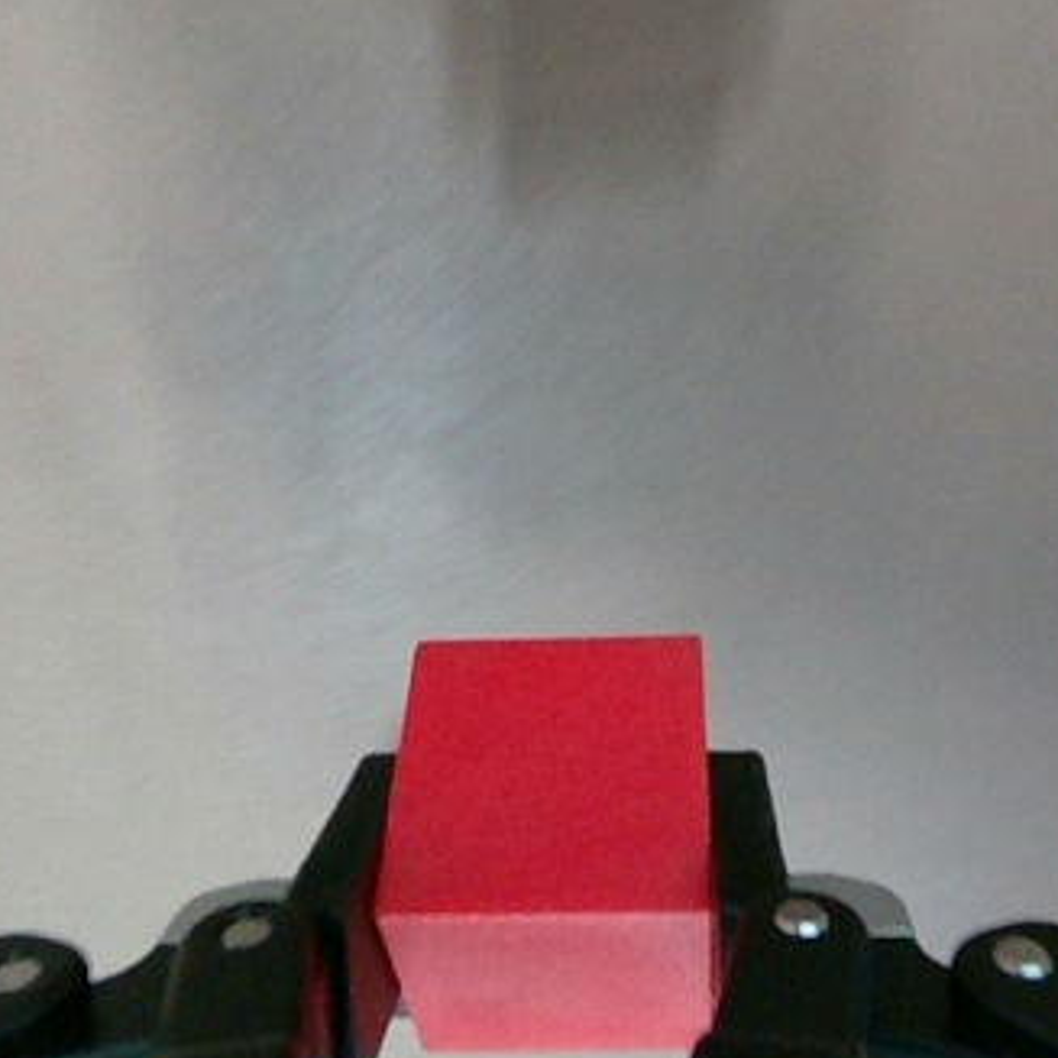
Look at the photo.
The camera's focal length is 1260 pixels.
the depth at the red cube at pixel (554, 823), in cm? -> Somewhere near 13.9 cm.
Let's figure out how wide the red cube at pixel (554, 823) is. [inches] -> Maybe 1.4 in.
